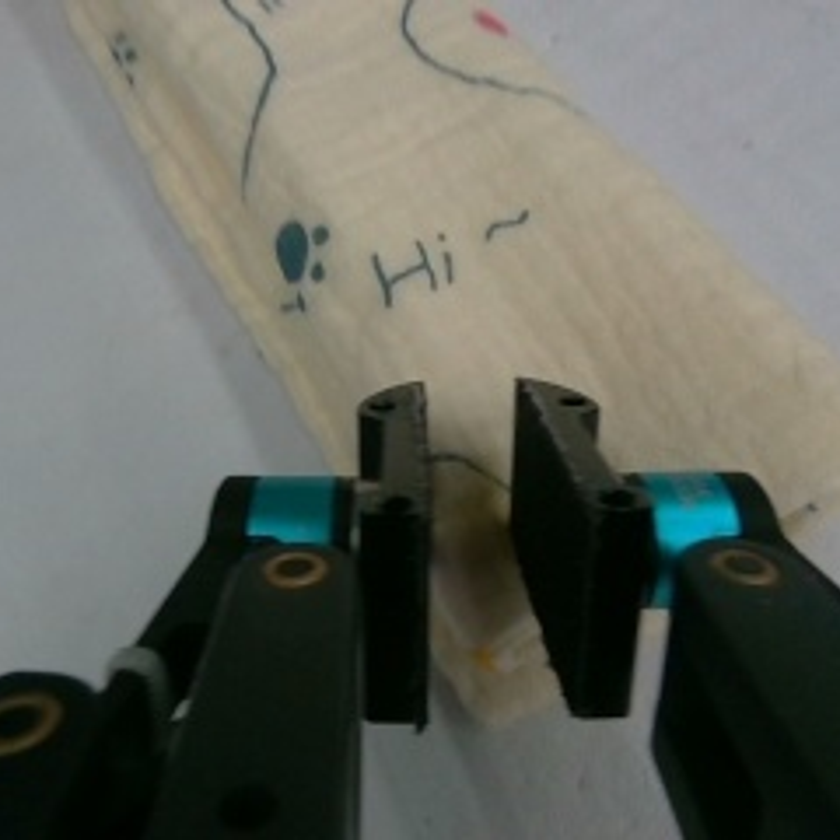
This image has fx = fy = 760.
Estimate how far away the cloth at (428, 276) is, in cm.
13.4
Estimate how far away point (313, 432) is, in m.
0.131
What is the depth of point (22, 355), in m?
0.157
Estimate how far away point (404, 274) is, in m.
0.133
